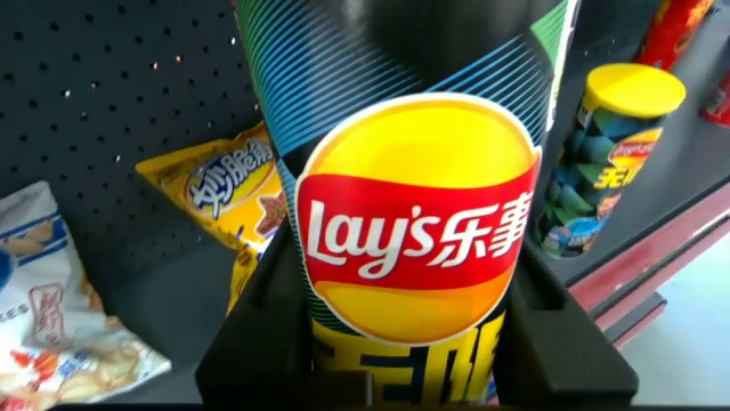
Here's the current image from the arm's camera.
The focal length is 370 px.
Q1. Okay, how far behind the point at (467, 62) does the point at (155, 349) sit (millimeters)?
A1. 365 mm.

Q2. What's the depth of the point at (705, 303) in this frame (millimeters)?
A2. 1308 mm.

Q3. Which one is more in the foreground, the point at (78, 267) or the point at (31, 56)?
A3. The point at (31, 56).

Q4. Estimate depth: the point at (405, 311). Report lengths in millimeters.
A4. 63 mm.

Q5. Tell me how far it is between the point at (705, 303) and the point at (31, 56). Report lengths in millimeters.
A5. 1855 mm.

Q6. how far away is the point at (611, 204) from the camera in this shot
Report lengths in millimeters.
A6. 376 mm.

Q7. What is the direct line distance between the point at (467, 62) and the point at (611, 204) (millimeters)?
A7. 408 mm.

